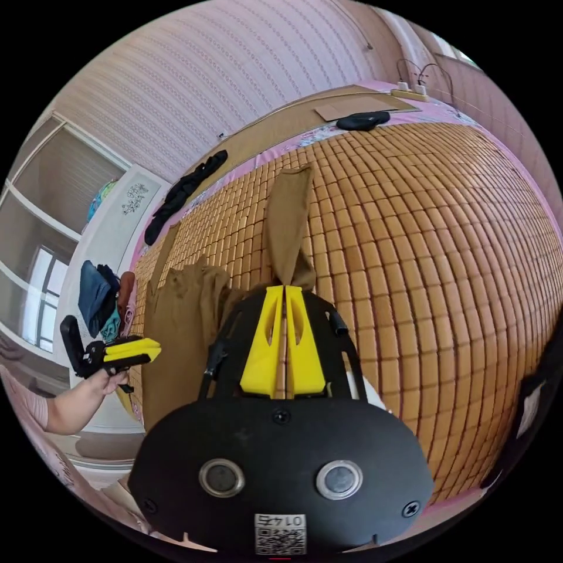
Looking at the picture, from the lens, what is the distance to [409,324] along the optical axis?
159 mm

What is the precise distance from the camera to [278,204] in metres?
0.328

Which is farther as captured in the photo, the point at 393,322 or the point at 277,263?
the point at 277,263

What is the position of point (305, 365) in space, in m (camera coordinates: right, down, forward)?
(0.012, 0.034, 0.066)

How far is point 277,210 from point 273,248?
98 millimetres

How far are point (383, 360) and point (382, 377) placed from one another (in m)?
0.020

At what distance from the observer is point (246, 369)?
65mm

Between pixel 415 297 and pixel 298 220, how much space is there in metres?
0.225

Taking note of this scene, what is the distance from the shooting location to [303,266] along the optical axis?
25.0cm

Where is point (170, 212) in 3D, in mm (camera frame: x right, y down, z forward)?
(-629, -433, 792)

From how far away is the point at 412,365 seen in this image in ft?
0.462

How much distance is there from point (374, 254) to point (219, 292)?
0.929ft

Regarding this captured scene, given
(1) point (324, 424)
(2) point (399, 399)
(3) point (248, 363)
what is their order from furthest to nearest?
(2) point (399, 399)
(3) point (248, 363)
(1) point (324, 424)

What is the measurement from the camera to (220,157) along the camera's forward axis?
0.701m

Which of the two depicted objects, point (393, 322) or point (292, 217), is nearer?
point (393, 322)

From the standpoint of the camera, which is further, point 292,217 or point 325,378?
point 292,217

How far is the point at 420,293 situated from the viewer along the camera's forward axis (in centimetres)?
16.1

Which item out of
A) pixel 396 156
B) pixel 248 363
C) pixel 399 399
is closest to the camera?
pixel 248 363

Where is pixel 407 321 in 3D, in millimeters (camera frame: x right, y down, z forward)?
(154, 42, 161)

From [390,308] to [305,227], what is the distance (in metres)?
0.188

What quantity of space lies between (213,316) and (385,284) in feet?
0.984

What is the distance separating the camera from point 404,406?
12.7 cm

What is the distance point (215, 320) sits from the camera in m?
0.301
